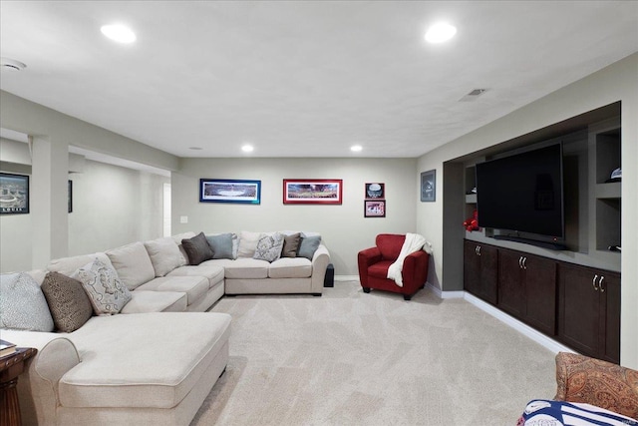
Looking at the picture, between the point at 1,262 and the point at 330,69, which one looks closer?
the point at 330,69

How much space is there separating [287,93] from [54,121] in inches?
94.9

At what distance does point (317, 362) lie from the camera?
2.75 meters

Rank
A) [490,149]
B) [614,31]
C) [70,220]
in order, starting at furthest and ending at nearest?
[70,220]
[490,149]
[614,31]

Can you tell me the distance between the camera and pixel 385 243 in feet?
17.8

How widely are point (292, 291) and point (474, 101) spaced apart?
11.4ft

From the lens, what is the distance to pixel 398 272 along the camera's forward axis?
15.1 feet

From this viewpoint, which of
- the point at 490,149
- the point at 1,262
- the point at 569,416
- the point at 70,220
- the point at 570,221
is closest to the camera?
the point at 569,416

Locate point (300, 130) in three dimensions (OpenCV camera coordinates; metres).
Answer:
(-0.22, -1.00, 3.84)

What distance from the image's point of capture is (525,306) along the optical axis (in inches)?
134

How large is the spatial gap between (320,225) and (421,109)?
3.34m

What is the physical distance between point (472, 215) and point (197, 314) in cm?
395

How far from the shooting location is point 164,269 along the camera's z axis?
13.3ft

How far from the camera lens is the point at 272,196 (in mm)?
5973

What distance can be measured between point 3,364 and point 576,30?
10.5 ft

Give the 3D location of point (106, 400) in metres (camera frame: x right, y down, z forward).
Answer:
(-1.12, 0.99, 1.67)

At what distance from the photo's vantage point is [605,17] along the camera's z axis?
60.6 inches

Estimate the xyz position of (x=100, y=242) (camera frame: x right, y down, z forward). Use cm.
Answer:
(-462, 63, 670)

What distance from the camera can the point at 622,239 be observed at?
2025mm

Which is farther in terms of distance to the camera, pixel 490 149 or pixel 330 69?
pixel 490 149

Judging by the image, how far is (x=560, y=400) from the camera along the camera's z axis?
4.92ft

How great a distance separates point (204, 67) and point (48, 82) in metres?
1.36

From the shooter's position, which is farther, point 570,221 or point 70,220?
point 70,220
